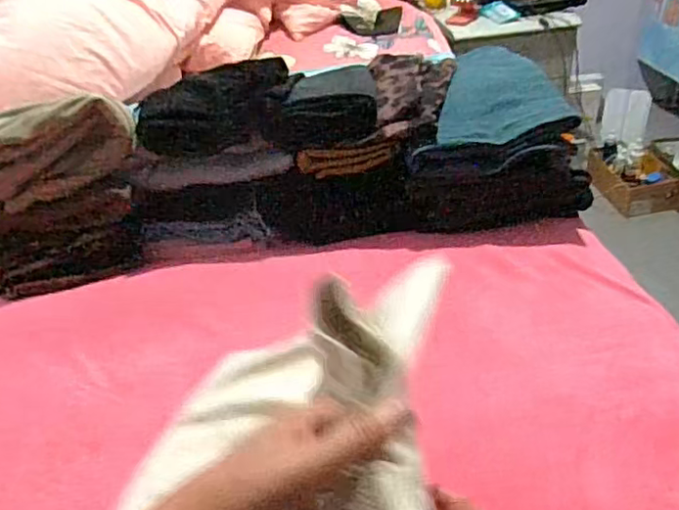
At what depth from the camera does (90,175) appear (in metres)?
0.88

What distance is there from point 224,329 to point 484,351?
0.34 metres

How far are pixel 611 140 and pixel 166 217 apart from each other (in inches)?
63.19

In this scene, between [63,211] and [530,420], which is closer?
[530,420]

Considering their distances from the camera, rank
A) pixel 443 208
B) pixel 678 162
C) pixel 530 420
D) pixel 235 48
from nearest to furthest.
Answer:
pixel 530 420 → pixel 443 208 → pixel 235 48 → pixel 678 162

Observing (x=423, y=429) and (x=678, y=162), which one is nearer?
(x=423, y=429)

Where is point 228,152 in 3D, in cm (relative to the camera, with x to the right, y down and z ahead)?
(-15.5, -14.5, 88.5)

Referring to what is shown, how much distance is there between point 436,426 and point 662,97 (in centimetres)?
217.6

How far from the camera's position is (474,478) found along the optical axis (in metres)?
0.52

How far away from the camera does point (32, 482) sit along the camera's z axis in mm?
604

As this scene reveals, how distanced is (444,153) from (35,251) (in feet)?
1.92

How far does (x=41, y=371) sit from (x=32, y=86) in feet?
2.50

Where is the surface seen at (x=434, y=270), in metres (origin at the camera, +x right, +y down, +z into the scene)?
(0.077, 0.013, 0.477)

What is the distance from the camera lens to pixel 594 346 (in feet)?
2.10

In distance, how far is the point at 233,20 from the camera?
1693mm

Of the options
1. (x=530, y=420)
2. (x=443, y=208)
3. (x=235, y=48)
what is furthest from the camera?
(x=235, y=48)

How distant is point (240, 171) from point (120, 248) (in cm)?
20.7

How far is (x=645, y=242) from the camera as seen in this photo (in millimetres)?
1720

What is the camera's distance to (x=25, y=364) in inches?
29.43

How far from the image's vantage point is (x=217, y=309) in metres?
0.82

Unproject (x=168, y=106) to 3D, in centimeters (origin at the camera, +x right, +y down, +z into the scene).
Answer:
(-23.1, -20.2, 86.7)

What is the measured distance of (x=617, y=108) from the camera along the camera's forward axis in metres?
1.97

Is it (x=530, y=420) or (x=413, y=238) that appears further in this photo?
(x=413, y=238)
